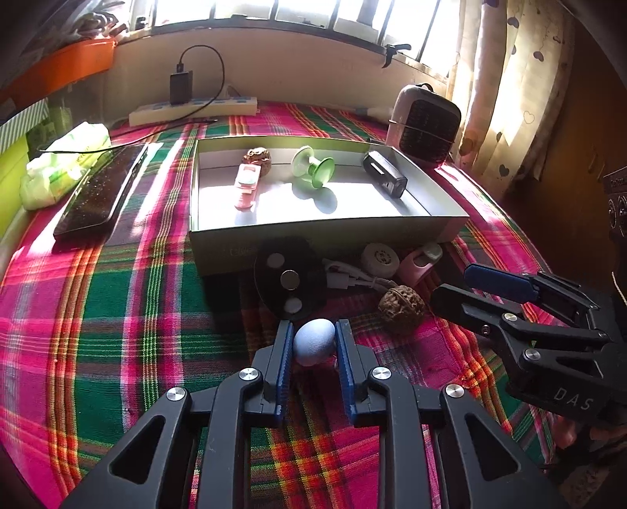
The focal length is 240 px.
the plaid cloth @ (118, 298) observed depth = 11.7 cm.
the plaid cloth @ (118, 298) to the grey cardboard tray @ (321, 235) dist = 14.1 cm.
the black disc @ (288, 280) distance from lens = 12.4 cm.
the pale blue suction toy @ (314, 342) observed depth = 10.8 cm.
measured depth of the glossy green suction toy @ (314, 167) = 21.2 cm.
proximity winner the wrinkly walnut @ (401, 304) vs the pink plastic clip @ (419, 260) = The wrinkly walnut.
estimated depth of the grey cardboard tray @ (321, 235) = 14.9 cm.
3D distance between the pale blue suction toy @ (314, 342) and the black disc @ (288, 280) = 3.5 cm.
